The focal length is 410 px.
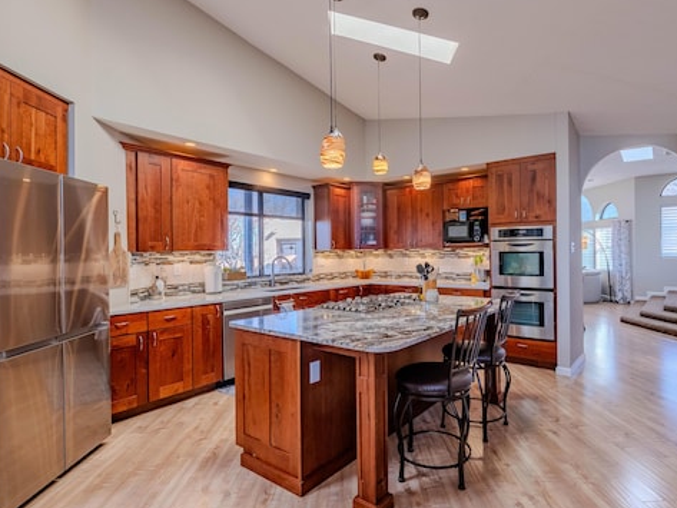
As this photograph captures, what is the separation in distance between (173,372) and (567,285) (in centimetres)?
401

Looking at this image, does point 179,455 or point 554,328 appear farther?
point 554,328

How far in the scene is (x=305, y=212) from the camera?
615 cm

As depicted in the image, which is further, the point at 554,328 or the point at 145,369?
the point at 554,328

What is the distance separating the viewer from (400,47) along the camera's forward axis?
370cm

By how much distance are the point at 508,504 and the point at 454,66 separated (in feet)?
11.5

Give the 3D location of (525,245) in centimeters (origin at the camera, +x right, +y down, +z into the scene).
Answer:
(216, -10, 455)

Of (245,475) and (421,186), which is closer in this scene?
(245,475)

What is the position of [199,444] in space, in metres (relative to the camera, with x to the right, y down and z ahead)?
(-0.97, 1.35, 3.06)

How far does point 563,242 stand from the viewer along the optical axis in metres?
4.25

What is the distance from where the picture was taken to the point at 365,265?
6817 mm

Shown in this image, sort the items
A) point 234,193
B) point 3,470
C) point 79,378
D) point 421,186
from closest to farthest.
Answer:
point 3,470 < point 79,378 < point 421,186 < point 234,193

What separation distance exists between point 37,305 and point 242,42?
10.7 ft

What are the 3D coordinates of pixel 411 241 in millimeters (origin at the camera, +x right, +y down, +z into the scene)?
(1101, -192, 6036)

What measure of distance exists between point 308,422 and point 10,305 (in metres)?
1.65

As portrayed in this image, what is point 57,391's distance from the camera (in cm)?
261

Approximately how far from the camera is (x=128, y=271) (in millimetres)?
3896

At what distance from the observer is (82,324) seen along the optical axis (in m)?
2.82

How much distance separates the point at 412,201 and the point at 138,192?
143 inches

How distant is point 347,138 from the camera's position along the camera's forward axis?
18.8 ft

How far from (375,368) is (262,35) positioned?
11.9 feet

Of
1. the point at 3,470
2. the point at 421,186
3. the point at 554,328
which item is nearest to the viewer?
the point at 3,470

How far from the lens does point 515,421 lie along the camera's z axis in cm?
319
